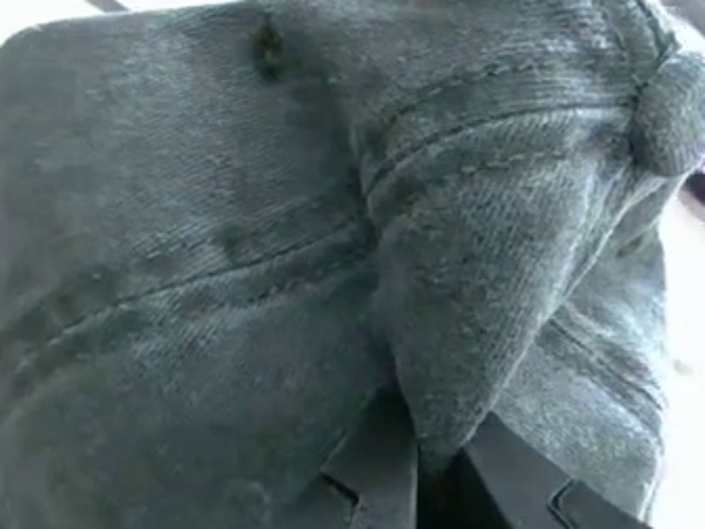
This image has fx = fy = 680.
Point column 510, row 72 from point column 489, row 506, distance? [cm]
5.7 cm

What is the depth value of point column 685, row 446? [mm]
2297 mm

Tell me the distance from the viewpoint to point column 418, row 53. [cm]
9.8 cm

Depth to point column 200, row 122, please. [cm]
11.4 cm

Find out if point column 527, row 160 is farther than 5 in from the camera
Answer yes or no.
no

